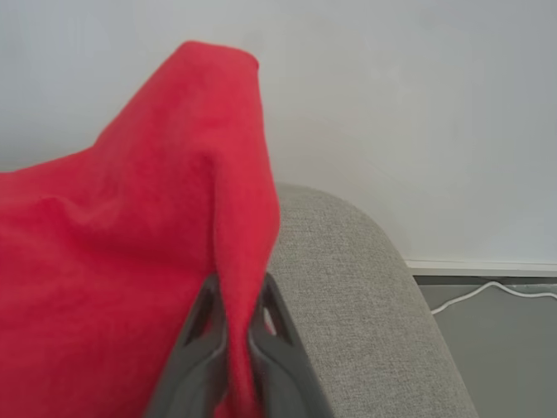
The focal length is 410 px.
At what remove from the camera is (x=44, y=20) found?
29.1cm

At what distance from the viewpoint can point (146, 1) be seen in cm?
30.0

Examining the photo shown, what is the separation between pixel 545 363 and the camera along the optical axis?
20.85 inches

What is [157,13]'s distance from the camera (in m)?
0.308

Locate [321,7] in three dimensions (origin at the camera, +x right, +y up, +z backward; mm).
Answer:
(34, 161, -337)

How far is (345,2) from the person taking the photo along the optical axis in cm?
33.8

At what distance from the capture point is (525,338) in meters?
0.547

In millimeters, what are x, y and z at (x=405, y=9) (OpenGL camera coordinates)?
(105, 164, -352)

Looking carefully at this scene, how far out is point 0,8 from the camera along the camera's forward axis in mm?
276

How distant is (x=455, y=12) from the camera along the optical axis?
363mm

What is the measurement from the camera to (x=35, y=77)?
1.050 feet

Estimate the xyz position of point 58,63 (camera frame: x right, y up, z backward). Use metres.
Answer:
(-0.174, 0.116, -0.317)
